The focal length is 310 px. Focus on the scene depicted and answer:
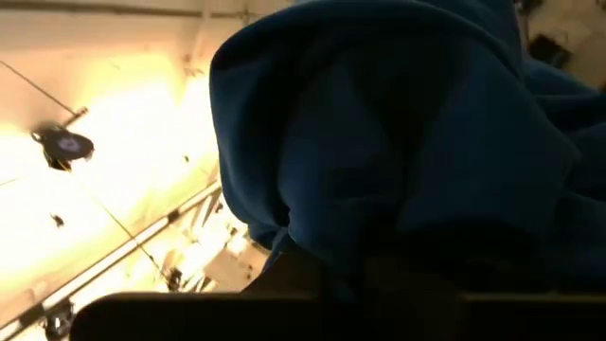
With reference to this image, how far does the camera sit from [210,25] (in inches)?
91.12

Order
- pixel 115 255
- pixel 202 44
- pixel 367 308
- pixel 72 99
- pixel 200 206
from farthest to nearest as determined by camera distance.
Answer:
1. pixel 200 206
2. pixel 115 255
3. pixel 202 44
4. pixel 72 99
5. pixel 367 308

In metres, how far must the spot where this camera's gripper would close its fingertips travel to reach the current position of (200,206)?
3.809

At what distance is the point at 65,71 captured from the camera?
1.634 m

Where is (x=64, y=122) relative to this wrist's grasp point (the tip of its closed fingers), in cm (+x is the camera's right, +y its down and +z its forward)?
(-144.0, -32.1, 169.1)

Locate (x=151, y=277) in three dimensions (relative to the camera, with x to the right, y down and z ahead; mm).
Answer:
(-1750, 1177, 3464)

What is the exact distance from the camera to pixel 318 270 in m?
0.067

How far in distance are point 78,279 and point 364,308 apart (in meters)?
3.479

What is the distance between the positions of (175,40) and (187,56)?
182 mm

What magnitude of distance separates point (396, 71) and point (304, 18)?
0.030 meters

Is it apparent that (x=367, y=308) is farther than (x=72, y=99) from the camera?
No

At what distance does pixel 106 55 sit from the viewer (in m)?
1.766

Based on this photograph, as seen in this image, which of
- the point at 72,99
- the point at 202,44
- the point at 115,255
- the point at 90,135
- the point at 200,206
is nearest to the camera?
the point at 72,99

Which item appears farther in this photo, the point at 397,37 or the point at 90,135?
the point at 90,135

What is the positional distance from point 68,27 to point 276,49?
1.986 meters

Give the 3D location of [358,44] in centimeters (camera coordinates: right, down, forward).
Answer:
(1.5, -3.7, 8.8)

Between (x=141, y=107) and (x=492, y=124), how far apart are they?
2509 millimetres

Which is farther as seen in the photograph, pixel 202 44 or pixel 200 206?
pixel 200 206

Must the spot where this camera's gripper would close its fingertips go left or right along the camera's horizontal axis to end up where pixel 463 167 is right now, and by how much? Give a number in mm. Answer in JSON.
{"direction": "right", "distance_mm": 31}

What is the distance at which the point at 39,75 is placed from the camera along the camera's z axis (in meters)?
1.538

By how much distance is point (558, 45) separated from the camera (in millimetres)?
938

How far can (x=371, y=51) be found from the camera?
0.088m

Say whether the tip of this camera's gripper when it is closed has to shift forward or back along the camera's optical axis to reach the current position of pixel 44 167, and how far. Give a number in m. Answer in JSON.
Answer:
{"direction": "forward", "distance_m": 1.757}

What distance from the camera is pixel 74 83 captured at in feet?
5.610

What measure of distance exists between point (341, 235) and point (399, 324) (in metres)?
0.029

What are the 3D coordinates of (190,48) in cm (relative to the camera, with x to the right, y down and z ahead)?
(-86.3, -93.6, 228.8)

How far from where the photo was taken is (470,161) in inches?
3.17
